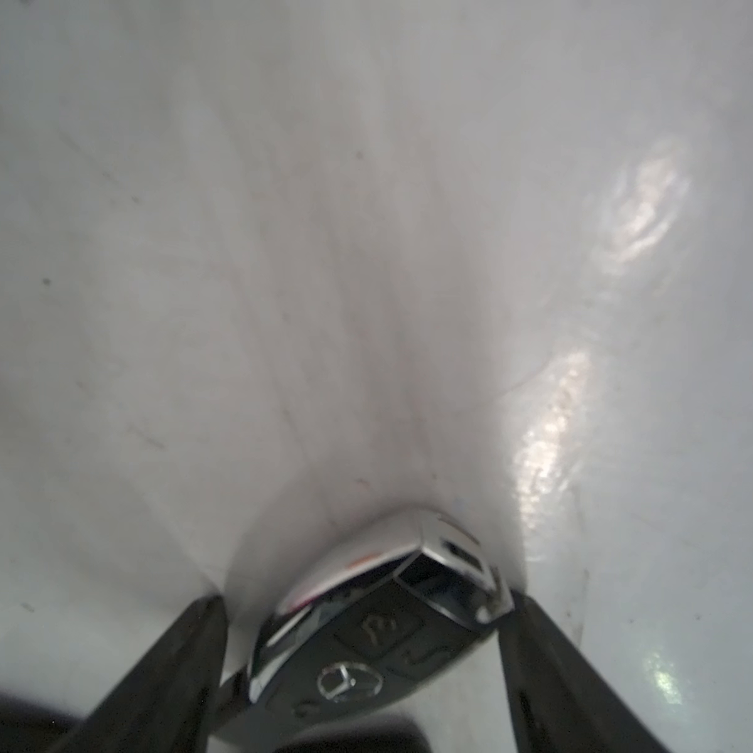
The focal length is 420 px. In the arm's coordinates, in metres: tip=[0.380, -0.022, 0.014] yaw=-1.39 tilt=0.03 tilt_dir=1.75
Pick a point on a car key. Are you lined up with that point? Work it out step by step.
Car key: pixel (378, 626)
Going straight down, the gripper lands at: (369, 616)
Gap right in the picture: about 0.001 m
Gap up in the picture: about 0.019 m (measured in the arm's xy plane; from this camera angle, the point appears below the landing spot)
Picture right, in the arm's axes = (cos(yaw), sin(yaw)) = (cos(-1.39), sin(-1.39)) = (0.180, -0.984)
Picture up, in the arm's axes = (-sin(yaw), cos(yaw)) = (0.984, 0.180)
Move = gap right * picture right + gap up * picture up = 0.001 * (0.180, -0.984) + 0.019 * (0.984, 0.180) = (0.019, 0.002) m
New position = tip + move = (0.380, -0.022) + (0.019, 0.002) = (0.399, -0.020) m
Length of the move = sqrt(0.019^2 + 0.002^2) = 0.019 m
Lined up (within 0.02 m)? 0.019 < 0.02, so yes
